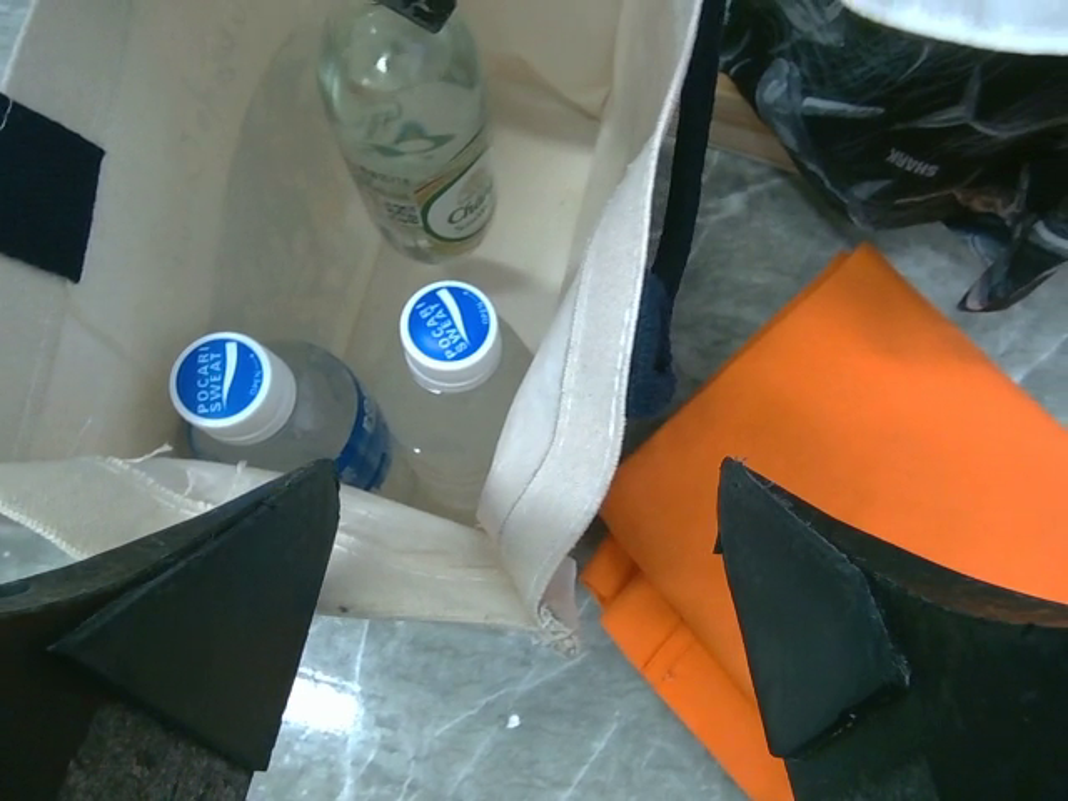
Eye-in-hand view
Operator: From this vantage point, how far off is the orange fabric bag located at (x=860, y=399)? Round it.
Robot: about 15 inches
